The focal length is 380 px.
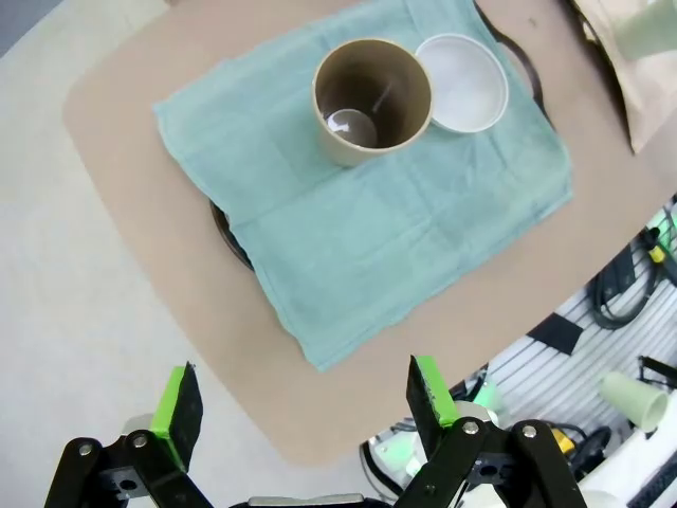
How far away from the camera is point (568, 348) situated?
0.62 metres

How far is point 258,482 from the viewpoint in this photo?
4.569ft

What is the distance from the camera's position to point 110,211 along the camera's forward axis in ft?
1.31

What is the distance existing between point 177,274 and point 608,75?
675mm

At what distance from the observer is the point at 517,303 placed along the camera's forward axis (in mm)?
458

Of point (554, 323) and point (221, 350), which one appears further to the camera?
point (554, 323)

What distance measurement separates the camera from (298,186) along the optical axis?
410mm

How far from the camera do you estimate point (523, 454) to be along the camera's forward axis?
0.283 ft

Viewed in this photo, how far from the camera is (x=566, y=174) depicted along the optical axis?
417mm

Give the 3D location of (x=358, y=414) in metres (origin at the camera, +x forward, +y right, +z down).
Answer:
(0.457, 0.034, 0.191)

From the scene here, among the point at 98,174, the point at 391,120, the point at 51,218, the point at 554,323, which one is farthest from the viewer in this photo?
the point at 51,218

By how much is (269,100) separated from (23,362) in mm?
1647

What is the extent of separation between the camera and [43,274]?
3.997 ft

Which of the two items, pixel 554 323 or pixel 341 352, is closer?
pixel 341 352

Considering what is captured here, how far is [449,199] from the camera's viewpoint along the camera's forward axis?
0.42 m

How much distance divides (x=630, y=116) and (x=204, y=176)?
599 millimetres

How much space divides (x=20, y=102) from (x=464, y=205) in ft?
5.58

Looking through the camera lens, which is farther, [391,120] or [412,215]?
[412,215]

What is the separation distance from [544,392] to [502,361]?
0.14 m

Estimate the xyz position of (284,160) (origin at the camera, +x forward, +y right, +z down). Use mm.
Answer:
(406, -51, -111)

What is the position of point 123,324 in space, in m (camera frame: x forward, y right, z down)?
(1.273, -0.771, 0.231)

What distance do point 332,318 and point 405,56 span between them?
281mm

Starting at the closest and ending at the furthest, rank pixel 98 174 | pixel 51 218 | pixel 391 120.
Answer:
1. pixel 391 120
2. pixel 98 174
3. pixel 51 218
